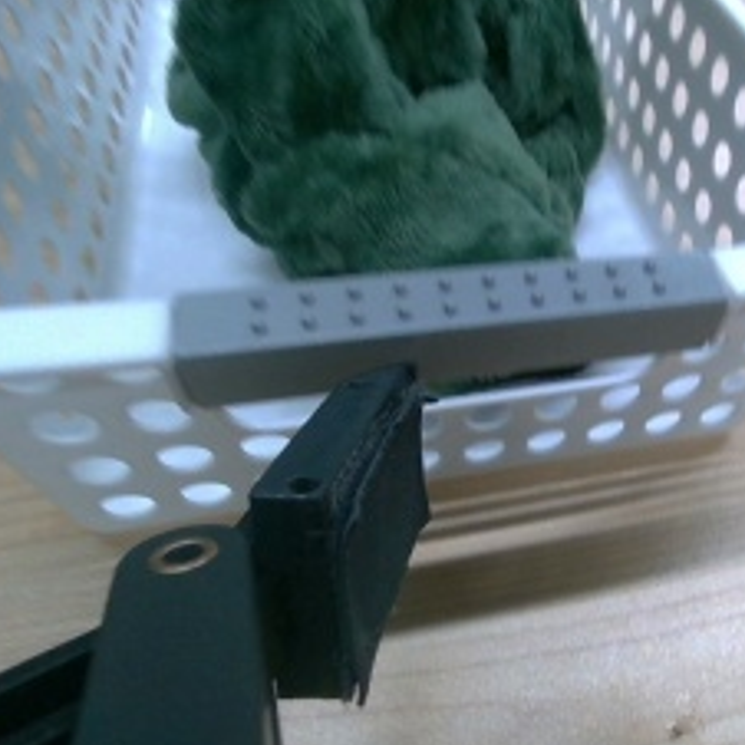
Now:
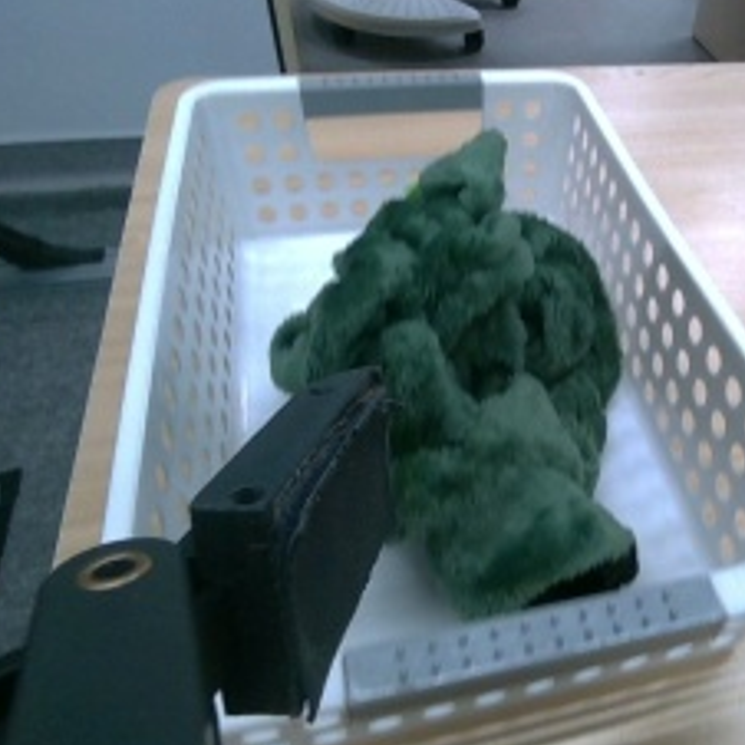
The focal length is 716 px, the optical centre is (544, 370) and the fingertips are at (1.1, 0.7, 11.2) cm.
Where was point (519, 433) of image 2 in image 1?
[464, 125]
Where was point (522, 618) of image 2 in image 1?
[440, 275]
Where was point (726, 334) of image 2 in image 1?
[741, 35]
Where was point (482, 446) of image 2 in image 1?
[413, 127]
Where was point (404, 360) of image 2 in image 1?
out of view
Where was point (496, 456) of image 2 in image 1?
[430, 139]
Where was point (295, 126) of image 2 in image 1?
out of view
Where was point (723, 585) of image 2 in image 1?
[729, 262]
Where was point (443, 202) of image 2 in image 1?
out of view
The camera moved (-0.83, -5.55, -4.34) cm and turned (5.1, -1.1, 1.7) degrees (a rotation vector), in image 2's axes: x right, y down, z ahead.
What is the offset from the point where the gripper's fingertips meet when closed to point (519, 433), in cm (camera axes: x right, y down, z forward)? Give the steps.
Match in image 1: (464, 125)
Lens distortion: small
Without the rotation = (464, 125) rotated by (-5.1, 1.1, -1.7) degrees = (474, 197)
Parallax in y = 197 - 433 = -236 px
Pixels from centre = 197 - 370 = -173 px
Depth = (focal length * move down - pixels from centre * move ahead) / parallax = (716 * (-5.55) - (-173) * (-4.34)) / (-236) = (-3973.8 - 750.82) / (-236) = -4724.62 / (-236) = 20.0 cm
Right of the camera = (x - centre x) * depth / focal length = (519 - 544) * 20.0 / 716 = -0.7 cm
Down from the camera = (y - centre y) * depth / focal length = (433 - 370) * 20.0 / 716 = 1.8 cm
Offset = (right, down, depth) - fingertips = (-0.7, 1.8, 20.0) - (1.1, 0.7, 11.2) = (-1.8, 1.1, 8.8) cm
Between the fingers? no
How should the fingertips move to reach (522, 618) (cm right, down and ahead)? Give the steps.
Match in image 1: (440, 275)
Lens distortion: small
Without the rotation = (440, 275) rotated by (-5.1, 1.1, -1.7) degrees = (453, 342)
Parallax in y = 342 - 618 = -276 px
Pixels from centre = 342 - 370 = -28 px
Depth = (focal length * move down - pixels from centre * move ahead) / parallax = (716 * (-5.55) - (-28) * (-4.34)) / (-276) = (-3973.8 - 121.52) / (-276) = -4095.32 / (-276) = 14.8 cm
Right of the camera = (x - centre x) * depth / focal length = (522 - 544) * 14.8 / 716 = -0.5 cm
Down from the camera = (y - centre y) * depth / focal length = (618 - 370) * 14.8 / 716 = 5.1 cm
Offset = (right, down, depth) - fingertips = (-0.5, 5.1, 14.8) - (1.1, 0.7, 11.2) = (-1.6, 4.4, 3.6) cm
Between the fingers? no
